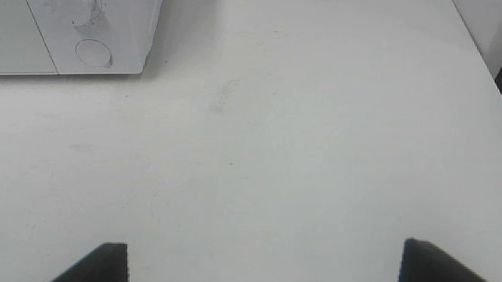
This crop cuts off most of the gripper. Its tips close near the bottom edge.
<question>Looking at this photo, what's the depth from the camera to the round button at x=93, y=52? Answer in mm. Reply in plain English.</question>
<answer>Roughly 494mm from the viewpoint.</answer>
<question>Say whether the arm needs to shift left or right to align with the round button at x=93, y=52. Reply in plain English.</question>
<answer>I'd say left.</answer>
